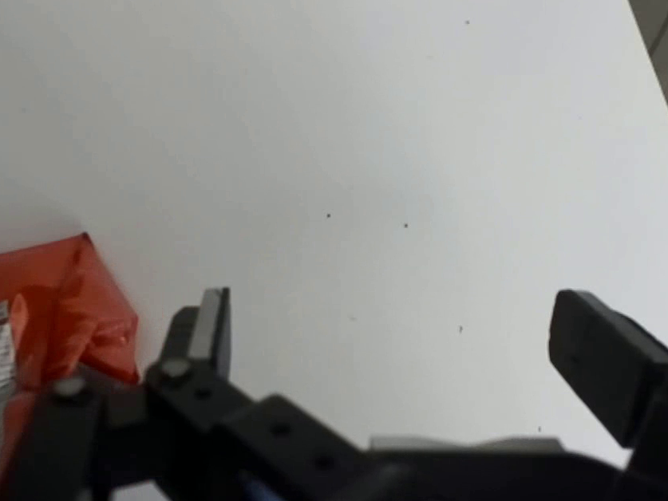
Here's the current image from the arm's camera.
Query: Can you tell me which is farther away, pixel [658, 4] or pixel [250, 385]?
(A) pixel [658, 4] (B) pixel [250, 385]
Result: A
Query: Could you estimate how far the white counter located at [325, 104] is from the camera?
(A) 45.7 cm (B) 23.8 cm
Result: B
Query: Pixel [206, 166] — depth?
(A) 23.6 cm (B) 13.5 cm (C) 71.2 cm (D) 41.0 cm
Result: A
Query: Please tell me the depth of pixel [597, 93] as seen from the camera.
(A) 25.5 cm (B) 15.9 cm (C) 9.8 cm
Result: A
Query: How far from the white counter located at [325, 104] is pixel [658, 4]?
(A) 299.4 cm (B) 141.6 cm
Result: B
